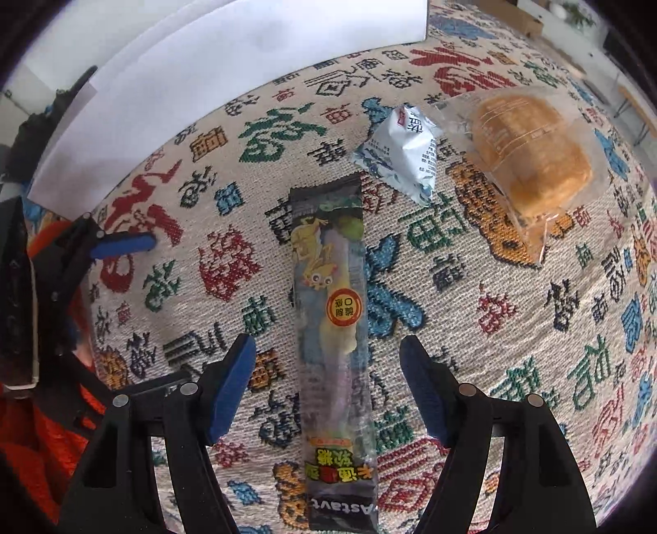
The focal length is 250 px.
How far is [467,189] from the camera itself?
13.7 centimetres

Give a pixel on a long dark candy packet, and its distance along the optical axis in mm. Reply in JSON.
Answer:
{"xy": [329, 312], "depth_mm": 134}

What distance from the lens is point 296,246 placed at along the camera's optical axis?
14.6 centimetres

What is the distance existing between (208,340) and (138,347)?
0.074 meters

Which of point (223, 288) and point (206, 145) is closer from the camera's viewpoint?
point (223, 288)

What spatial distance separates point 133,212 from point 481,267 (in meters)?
0.283

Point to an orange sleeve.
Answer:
[41, 431]

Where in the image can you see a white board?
[246,49]

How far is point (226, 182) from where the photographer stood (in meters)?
0.168

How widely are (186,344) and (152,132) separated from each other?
0.699 feet

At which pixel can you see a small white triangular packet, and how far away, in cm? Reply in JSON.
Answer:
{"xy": [403, 160], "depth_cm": 12.6}

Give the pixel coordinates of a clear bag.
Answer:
[529,160]

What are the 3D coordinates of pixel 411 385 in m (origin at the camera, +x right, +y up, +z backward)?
(0.036, -0.047, -0.093)

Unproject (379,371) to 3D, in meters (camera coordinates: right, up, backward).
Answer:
(0.028, -0.051, -0.122)

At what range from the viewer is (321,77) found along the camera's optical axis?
0.605 ft

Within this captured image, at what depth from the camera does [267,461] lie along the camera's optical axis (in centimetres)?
11.6

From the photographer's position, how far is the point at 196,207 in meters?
0.168

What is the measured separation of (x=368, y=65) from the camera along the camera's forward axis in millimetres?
179

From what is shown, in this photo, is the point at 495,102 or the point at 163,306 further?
the point at 163,306

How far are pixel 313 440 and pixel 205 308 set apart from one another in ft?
0.336

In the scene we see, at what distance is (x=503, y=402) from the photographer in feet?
0.203
